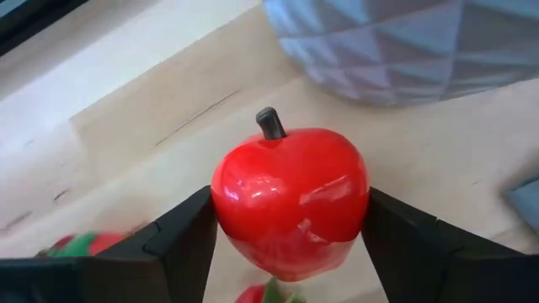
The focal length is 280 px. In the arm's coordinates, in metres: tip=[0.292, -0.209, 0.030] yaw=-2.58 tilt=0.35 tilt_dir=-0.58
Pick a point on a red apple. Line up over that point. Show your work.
Red apple: pixel (290, 202)
Spot straight below the gripper: (294, 196)
Error right in the picture: about 0.000 m
Error up in the picture: about 0.004 m
Picture right, in the arm's axes = (cos(yaw), sin(yaw)) = (cos(-2.58), sin(-2.58)) = (-0.846, -0.533)
Picture up, in the arm's axes = (-sin(yaw), cos(yaw)) = (0.533, -0.846)
Move = error right * picture right + error up * picture up = 0.000 * (-0.846, -0.533) + 0.004 * (0.533, -0.846) = (0.002, -0.003) m
New position = tip + move = (0.292, -0.209) + (0.002, -0.003) = (0.294, -0.212) m
Distance to move = sqrt(0.002^2 + (-0.003)^2) = 0.004 m
Already lined up (within 0.02 m)? 0.004 < 0.02, so yes
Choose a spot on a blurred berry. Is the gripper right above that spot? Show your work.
Blurred berry: pixel (80, 244)
Spot straight below the gripper: (294, 196)
Error right in the picture: about -0.102 m
Error up in the picture: about -0.028 m
Picture right, in the arm's axes = (cos(yaw), sin(yaw)) = (cos(-2.58), sin(-2.58)) = (-0.846, -0.533)
Picture up, in the arm's axes = (-sin(yaw), cos(yaw)) = (0.533, -0.846)
Move = error right * picture right + error up * picture up = -0.102 * (-0.846, -0.533) + (-0.028) * (0.533, -0.846) = (0.071, 0.078) m
New position = tip + move = (0.292, -0.209) + (0.071, 0.078) = (0.363, -0.131) m
Distance to move = sqrt(0.071^2 + 0.078^2) = 0.105 m
Lined up (within 0.02 m)? 0.105 >= 0.02, so no
